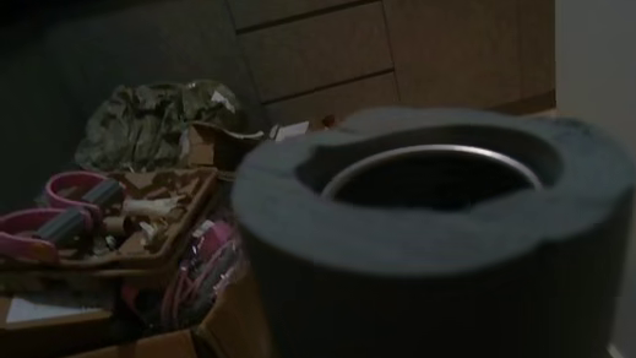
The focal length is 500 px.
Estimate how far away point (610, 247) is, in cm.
6.1
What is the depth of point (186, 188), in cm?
96.1
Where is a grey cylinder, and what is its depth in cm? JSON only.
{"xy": [436, 250], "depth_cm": 5.5}
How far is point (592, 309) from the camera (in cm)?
6.1
